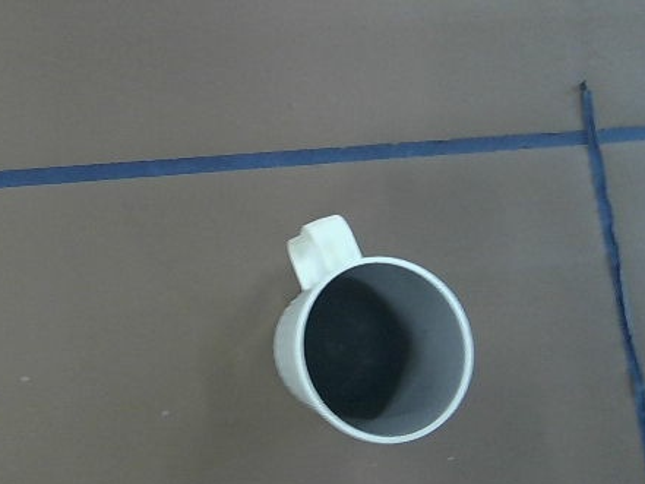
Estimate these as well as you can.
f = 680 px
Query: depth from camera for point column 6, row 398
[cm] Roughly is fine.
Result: 36
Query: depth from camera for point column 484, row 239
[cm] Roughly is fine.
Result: 43
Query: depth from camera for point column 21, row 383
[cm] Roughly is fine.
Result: 36
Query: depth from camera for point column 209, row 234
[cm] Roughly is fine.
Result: 40
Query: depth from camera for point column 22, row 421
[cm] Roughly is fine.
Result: 36
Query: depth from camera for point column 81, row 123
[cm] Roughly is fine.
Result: 39
